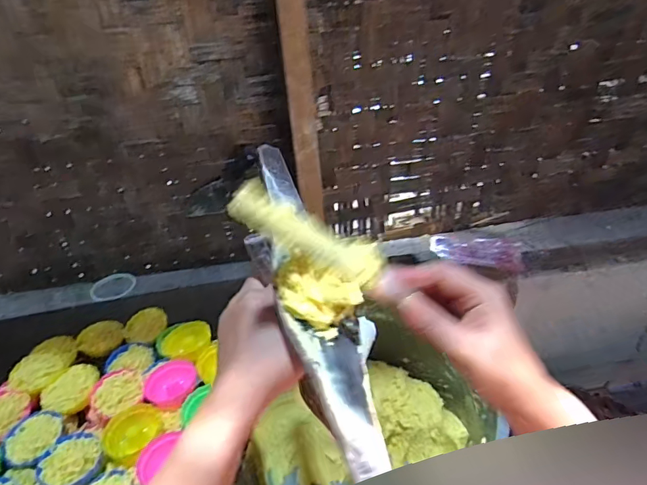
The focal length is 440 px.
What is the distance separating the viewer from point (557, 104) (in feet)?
2.887

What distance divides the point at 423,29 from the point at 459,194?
1.234 feet

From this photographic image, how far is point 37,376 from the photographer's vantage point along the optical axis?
0.549 meters

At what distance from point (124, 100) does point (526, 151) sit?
0.799m

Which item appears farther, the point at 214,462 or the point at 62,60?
the point at 62,60

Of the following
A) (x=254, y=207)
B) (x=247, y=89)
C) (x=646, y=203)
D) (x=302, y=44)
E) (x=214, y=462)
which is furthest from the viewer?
(x=646, y=203)

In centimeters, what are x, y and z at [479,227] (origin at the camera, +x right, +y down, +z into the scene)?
(37.8, -3.6, 107.3)

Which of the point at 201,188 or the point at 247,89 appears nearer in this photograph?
the point at 247,89

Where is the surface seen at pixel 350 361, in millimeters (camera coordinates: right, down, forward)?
(17, 77, 284)

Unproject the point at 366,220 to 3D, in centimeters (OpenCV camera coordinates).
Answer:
(9.7, -5.0, 99.5)

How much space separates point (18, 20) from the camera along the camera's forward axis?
653mm

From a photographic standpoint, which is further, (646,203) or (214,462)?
(646,203)

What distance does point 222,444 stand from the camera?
289mm

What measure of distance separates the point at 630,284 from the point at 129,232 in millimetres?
1128

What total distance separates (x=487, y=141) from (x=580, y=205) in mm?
329

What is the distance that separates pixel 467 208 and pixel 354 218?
26.9 cm

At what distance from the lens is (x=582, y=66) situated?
2.860 feet

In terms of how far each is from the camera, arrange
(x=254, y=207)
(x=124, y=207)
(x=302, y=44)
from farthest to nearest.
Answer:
(x=124, y=207) → (x=302, y=44) → (x=254, y=207)

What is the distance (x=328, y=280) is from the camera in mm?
284

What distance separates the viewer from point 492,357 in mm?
297

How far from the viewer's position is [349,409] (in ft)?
0.853

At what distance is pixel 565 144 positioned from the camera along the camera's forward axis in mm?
962

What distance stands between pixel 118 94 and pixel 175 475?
0.643 m
